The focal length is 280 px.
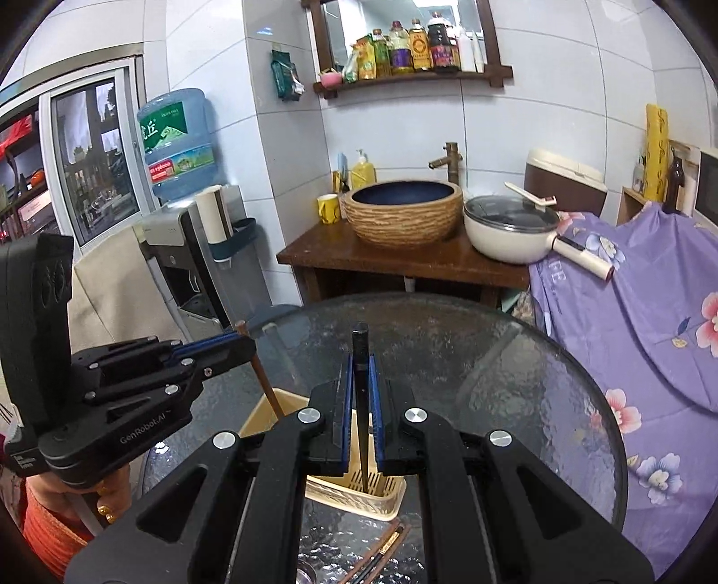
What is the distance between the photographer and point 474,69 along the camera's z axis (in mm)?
649

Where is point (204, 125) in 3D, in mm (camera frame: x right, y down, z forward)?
(-534, -574, 727)

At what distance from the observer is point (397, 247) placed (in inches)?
31.23

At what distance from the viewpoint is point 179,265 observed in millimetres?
838

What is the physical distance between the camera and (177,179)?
2.338 ft

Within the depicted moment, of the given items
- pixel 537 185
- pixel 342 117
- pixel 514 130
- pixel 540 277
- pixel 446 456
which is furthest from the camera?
pixel 342 117

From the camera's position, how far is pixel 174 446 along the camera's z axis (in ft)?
1.095

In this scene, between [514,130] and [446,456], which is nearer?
[446,456]

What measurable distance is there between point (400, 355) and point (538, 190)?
2.199 ft

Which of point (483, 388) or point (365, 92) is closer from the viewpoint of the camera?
point (483, 388)

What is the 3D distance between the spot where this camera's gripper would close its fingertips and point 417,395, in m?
0.310

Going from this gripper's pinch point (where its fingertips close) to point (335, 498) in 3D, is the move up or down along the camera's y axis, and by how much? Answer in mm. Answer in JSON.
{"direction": "down", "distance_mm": 172}

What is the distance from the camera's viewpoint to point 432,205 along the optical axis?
2.284 feet

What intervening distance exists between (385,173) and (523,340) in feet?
2.890

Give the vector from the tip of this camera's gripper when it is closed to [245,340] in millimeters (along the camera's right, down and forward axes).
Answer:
(-71, -5, 31)

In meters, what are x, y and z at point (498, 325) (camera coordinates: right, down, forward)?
(0.278, 0.069, 0.495)

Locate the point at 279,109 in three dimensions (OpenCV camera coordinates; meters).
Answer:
(-0.277, -0.638, 0.798)

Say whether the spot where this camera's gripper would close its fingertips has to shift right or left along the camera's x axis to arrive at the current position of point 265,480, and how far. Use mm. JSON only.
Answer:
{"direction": "left", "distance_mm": 24}

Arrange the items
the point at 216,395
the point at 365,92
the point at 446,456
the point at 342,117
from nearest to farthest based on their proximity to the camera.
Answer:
the point at 446,456 < the point at 216,395 < the point at 365,92 < the point at 342,117

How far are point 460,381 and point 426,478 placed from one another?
1.278 ft

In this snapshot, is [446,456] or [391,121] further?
[391,121]

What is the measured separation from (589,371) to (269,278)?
114.2 cm

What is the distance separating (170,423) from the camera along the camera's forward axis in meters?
0.089

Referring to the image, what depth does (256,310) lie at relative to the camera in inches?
43.27

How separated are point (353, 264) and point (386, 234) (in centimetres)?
13.3

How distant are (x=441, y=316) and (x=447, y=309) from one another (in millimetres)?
27

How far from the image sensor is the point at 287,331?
568mm
